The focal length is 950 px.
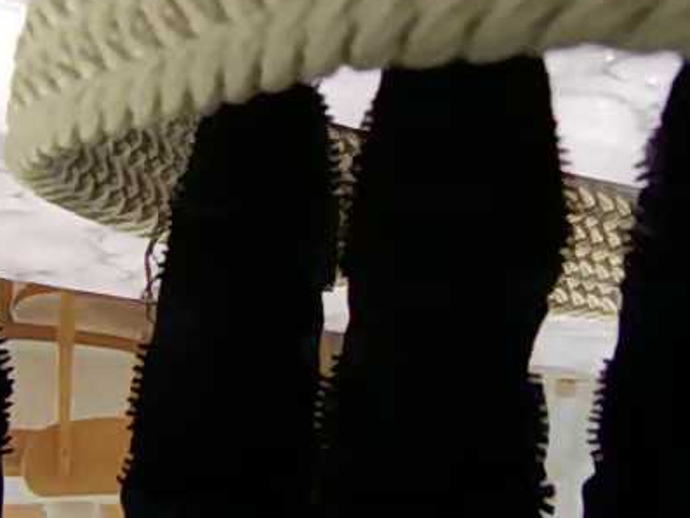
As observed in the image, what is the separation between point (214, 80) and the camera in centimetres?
7.7

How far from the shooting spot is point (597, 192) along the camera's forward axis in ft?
0.674

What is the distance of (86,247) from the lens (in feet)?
1.242

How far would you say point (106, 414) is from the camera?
2.406 feet

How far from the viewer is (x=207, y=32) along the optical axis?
0.076 m

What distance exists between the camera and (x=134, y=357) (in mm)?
759

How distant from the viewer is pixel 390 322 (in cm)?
8.2

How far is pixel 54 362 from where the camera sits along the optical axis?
0.706m

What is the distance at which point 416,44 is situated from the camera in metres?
0.067
